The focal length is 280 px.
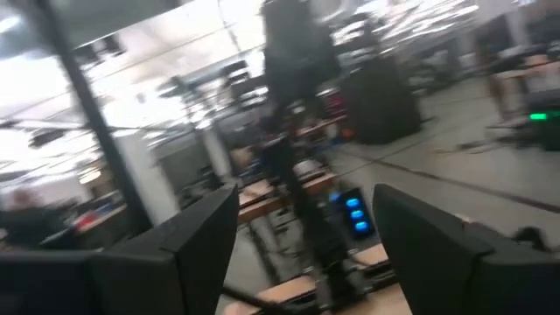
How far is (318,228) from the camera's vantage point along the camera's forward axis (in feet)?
2.138

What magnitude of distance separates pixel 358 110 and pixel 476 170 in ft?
7.689

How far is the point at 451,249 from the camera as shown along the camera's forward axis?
0.065 meters

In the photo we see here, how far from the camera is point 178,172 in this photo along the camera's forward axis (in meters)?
4.658

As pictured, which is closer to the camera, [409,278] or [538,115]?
[409,278]

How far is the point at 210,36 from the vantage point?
12.038 ft

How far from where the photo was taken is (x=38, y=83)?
118.07 inches

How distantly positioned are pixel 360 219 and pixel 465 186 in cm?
123.0

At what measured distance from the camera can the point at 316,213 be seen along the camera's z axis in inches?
26.00

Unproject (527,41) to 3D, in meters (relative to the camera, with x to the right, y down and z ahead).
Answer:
(2.901, -1.340, 3.257)

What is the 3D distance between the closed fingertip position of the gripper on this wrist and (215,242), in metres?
0.041

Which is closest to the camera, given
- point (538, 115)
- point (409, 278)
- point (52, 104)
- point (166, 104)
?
point (409, 278)

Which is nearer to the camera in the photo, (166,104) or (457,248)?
(457,248)

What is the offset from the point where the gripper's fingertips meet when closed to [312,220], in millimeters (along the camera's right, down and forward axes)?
(70, 129, 547)

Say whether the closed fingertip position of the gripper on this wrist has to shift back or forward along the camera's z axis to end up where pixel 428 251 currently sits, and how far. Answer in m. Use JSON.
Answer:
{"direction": "back", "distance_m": 0.036}

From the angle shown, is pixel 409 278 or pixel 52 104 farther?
pixel 52 104

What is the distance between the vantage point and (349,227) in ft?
9.078

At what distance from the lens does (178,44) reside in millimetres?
3639

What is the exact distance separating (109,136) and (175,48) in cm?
348.2

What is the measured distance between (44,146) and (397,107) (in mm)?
5424

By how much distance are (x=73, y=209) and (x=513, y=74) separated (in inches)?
239.61

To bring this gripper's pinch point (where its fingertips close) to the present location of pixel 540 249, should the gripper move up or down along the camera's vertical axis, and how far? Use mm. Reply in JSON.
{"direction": "down", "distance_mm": 172}

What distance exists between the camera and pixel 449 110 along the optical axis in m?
4.678

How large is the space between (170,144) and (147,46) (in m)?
1.617

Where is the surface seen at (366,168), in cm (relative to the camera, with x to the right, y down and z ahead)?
(154.8, 20.7, 497.4)

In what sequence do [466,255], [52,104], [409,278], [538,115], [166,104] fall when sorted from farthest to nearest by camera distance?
[166,104]
[52,104]
[538,115]
[409,278]
[466,255]

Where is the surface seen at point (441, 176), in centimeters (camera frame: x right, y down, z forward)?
(199.4, 24.0, 343.1)
